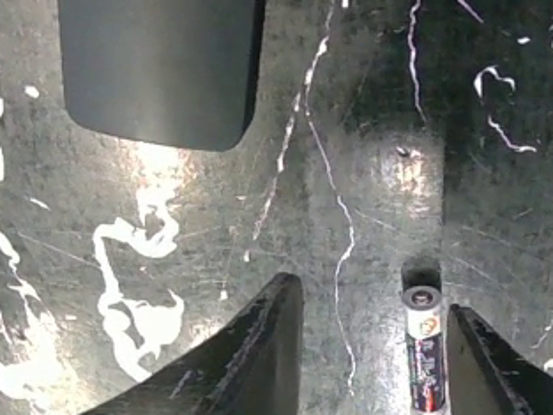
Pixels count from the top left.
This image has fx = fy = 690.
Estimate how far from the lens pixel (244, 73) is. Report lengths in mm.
approx. 144 mm
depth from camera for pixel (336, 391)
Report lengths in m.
approx. 0.198 m
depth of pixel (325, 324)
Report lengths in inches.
approx. 7.3 in
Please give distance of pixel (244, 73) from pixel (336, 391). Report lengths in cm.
approx. 10.0 cm
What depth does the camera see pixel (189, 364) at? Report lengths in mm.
approx. 110 mm
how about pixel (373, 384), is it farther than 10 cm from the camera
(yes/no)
yes
